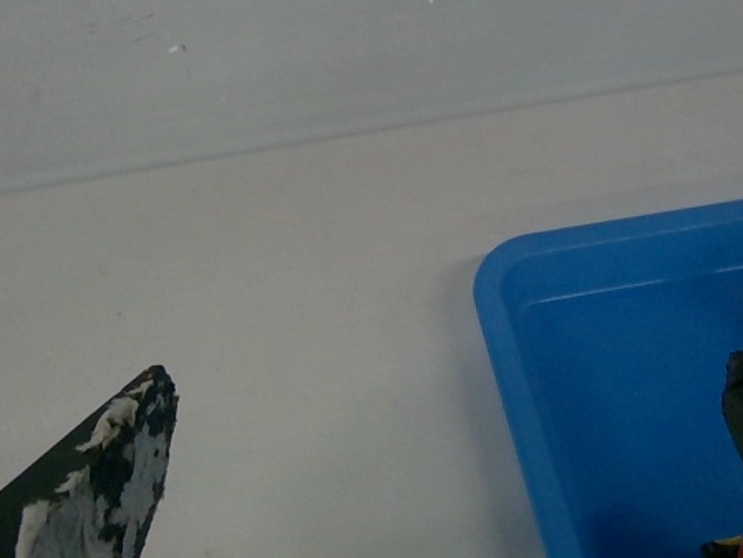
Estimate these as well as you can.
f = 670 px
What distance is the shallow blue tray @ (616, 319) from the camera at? around 342 mm
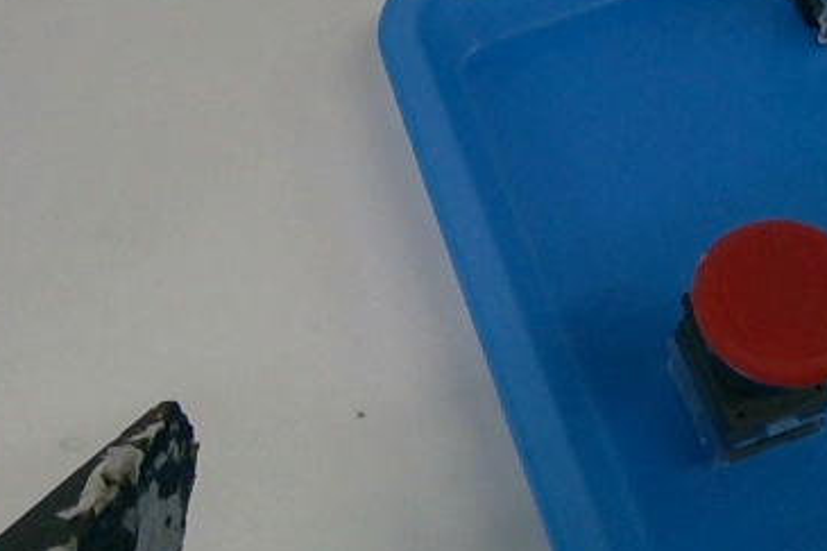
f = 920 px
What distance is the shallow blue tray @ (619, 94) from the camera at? around 320 mm
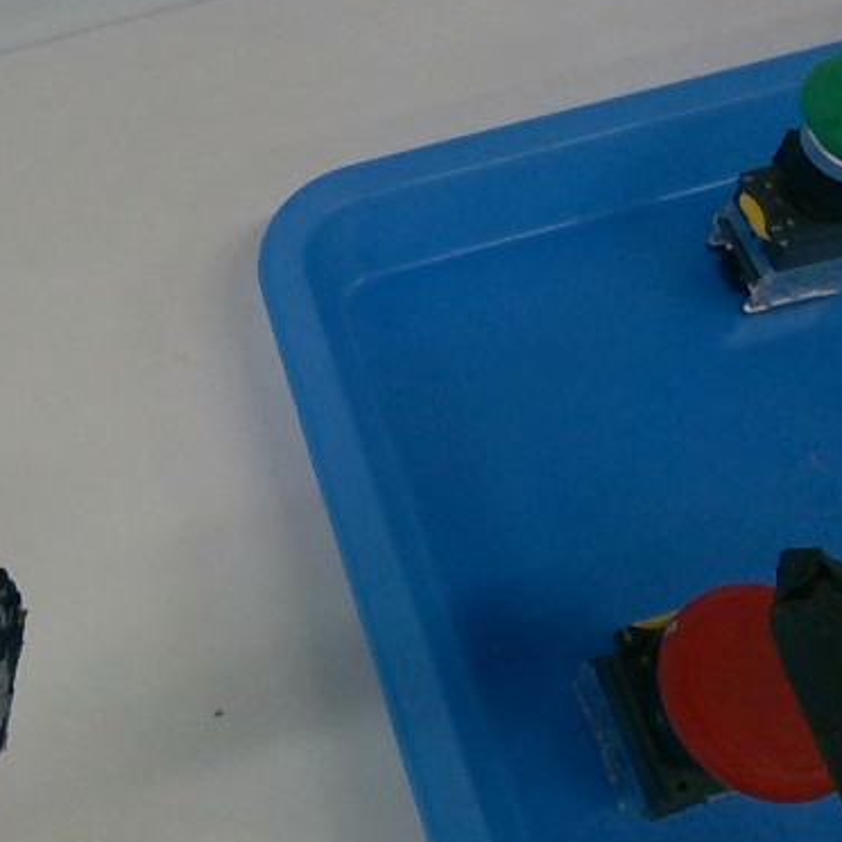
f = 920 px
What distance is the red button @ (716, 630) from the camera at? around 172 mm
